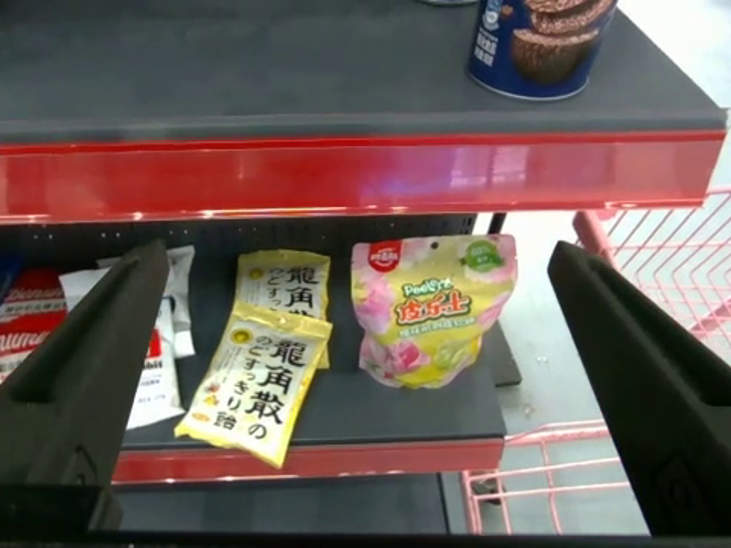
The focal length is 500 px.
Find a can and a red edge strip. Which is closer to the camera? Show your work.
Can: at (538, 40), depth ≈ 23.6 cm
Red edge strip: at (195, 465), depth ≈ 56.6 cm
Depths: 23.6 < 56.6
Closer: can
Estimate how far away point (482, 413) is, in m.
0.60
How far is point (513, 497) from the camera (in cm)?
96.9
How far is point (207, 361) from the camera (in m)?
0.63
